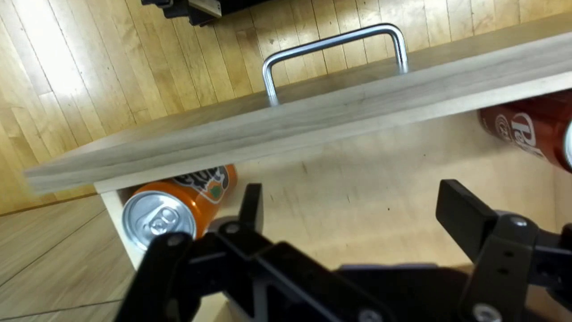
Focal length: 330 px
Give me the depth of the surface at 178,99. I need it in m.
1.024 metres
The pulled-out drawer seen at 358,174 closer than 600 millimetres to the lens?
Yes
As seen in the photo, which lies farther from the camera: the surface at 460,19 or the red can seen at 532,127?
The surface at 460,19
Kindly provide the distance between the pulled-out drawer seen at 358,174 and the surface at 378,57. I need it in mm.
704 millimetres
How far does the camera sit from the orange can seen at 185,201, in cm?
22.2 centimetres
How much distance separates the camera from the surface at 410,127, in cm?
29.2 centimetres
